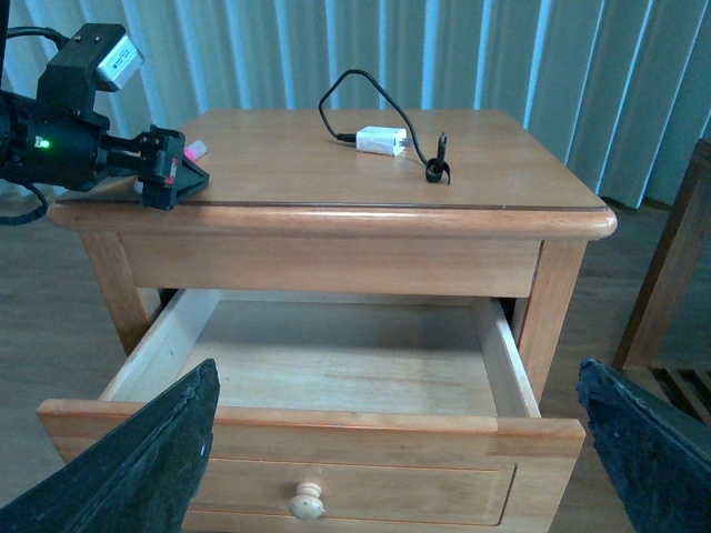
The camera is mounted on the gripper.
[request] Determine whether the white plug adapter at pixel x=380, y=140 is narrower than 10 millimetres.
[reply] no
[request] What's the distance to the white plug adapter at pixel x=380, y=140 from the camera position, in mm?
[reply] 475 millimetres
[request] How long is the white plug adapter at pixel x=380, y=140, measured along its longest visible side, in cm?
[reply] 5.3 centimetres
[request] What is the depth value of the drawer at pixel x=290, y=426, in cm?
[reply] 29.0 centimetres
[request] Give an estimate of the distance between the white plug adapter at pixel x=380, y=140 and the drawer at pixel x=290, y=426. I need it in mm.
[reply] 313 millimetres
